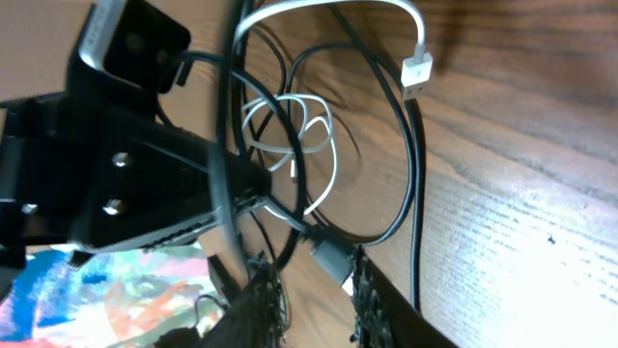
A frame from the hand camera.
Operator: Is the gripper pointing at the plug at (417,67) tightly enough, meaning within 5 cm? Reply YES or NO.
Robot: NO
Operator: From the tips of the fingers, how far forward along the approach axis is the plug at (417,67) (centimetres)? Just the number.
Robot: 11
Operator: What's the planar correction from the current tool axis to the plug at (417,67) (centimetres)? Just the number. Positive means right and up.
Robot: (6, 5)
